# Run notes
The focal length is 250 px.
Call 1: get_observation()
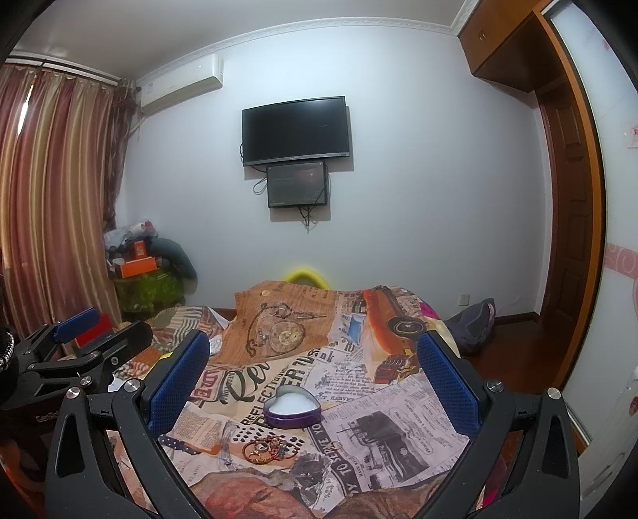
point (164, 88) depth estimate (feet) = 5
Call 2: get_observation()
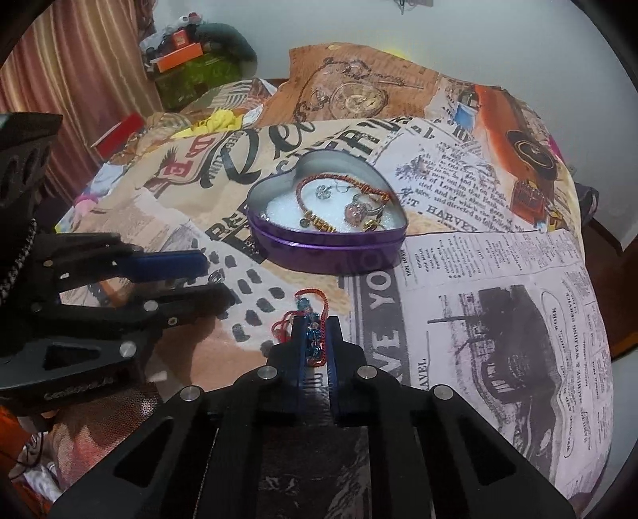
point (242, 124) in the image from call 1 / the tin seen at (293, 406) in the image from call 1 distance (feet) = 6
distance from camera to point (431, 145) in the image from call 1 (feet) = 5
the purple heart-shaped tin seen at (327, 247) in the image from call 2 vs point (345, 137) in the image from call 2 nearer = purple heart-shaped tin seen at (327, 247) in the image from call 2
